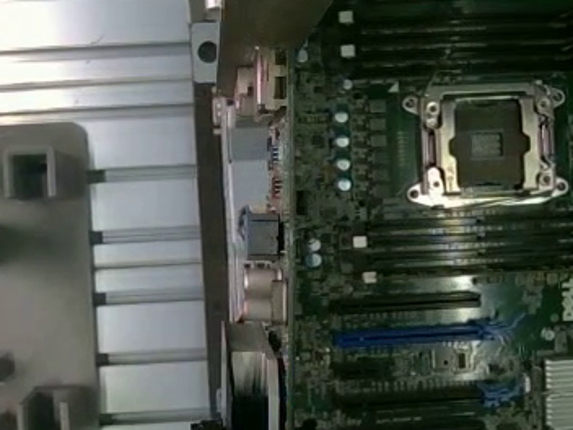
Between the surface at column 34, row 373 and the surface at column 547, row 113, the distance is 0.364 m.
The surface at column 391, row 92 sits 0.409 m from the camera.
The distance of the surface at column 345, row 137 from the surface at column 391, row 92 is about 0.041 m.
